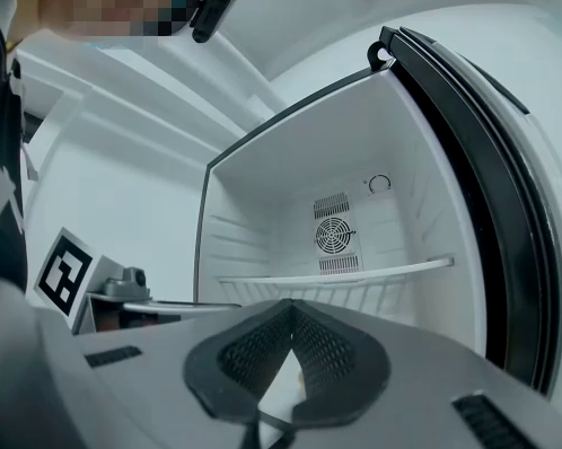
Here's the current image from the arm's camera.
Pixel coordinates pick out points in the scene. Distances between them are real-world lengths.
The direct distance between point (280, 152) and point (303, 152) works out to 4.4 centimeters.
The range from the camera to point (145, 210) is 71.6 centimeters.
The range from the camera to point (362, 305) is 30.3 centimeters.
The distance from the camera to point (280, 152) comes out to 31.3 centimeters.
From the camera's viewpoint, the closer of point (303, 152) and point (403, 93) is point (403, 93).
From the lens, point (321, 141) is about 28.1 centimeters away.
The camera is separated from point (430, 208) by 15.6 centimeters.
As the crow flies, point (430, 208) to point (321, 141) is 20.9 centimeters.
